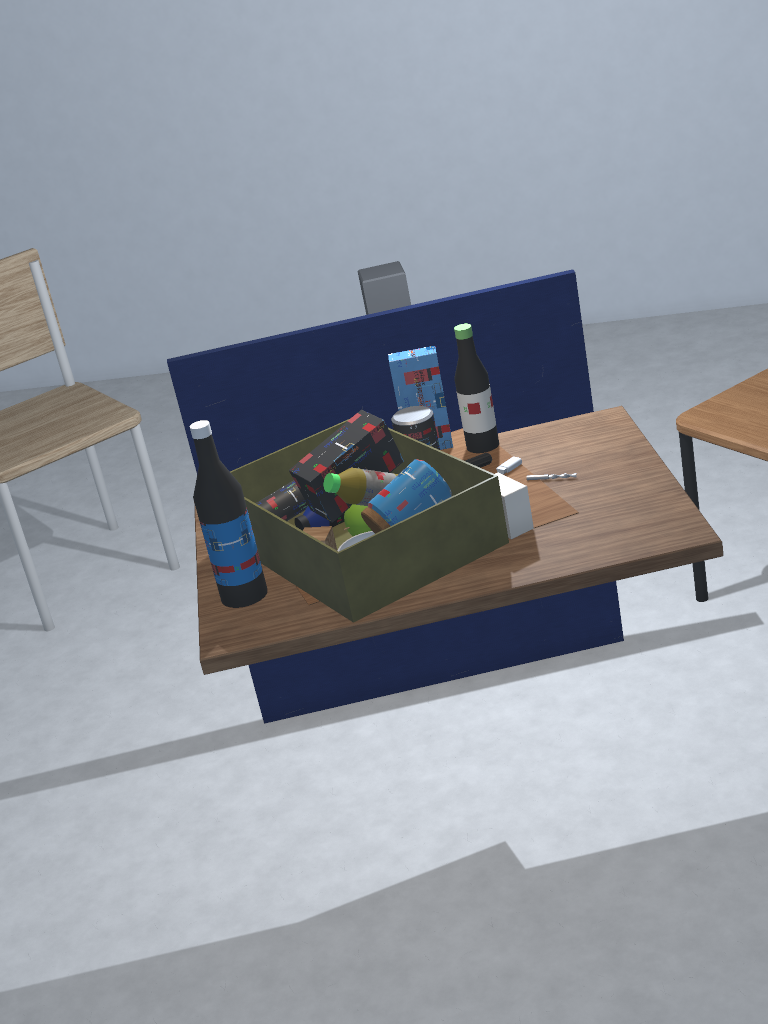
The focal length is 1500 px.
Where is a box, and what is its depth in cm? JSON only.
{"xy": [421, 387], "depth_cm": 266.9}
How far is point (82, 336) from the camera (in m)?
5.434
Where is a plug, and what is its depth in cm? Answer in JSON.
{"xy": [509, 465], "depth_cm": 259.1}
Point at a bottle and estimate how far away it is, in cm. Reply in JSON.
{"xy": [474, 395], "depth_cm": 263.1}
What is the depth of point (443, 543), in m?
2.296
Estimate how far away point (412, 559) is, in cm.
227.1
